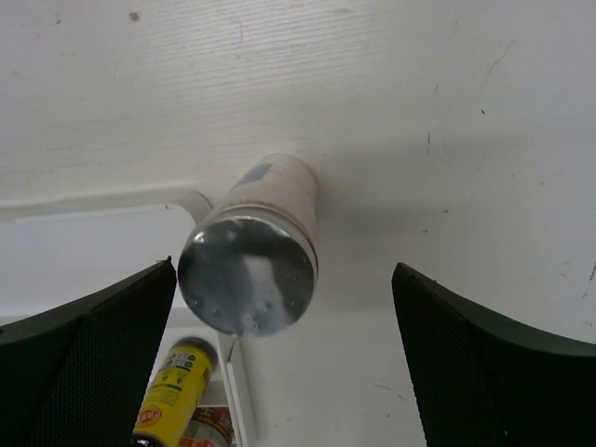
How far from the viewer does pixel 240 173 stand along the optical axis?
28.6 centimetres

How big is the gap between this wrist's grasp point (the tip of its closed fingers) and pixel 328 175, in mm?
148

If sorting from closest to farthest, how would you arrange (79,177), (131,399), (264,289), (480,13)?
(131,399), (264,289), (480,13), (79,177)

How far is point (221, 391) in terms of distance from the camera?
348 millimetres

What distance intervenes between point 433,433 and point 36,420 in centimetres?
9.9

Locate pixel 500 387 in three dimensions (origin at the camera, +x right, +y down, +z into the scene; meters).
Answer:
(0.039, 0.031, 0.070)

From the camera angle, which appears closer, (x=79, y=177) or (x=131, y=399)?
(x=131, y=399)

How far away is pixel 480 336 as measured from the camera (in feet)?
0.253

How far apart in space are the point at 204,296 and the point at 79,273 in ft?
0.746

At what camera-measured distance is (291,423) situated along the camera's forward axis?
0.371m

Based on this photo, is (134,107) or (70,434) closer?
(70,434)

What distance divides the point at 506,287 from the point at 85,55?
377 millimetres

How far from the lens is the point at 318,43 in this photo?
0.823 ft

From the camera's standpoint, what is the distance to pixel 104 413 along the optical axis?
0.097 meters

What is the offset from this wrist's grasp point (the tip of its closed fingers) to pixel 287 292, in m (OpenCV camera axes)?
(0.002, 0.010, 0.001)

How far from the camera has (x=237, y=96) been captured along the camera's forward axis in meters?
0.266

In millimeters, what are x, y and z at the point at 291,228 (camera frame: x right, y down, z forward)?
(-3, 0, 147)

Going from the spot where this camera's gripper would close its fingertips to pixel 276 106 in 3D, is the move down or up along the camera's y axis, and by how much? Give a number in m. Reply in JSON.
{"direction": "up", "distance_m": 0.106}

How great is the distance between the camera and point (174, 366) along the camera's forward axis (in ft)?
0.966

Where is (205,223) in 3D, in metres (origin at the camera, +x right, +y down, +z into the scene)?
(-0.037, -0.002, 0.146)

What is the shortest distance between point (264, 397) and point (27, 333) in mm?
321

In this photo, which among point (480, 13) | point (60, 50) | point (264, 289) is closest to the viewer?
point (264, 289)

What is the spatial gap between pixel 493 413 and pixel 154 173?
27.8 centimetres

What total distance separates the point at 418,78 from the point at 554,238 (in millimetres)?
169

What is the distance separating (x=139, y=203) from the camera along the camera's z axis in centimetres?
29.2

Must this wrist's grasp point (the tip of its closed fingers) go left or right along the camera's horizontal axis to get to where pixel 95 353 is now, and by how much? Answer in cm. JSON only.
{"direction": "left", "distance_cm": 4.5}

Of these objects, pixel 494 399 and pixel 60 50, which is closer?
pixel 494 399
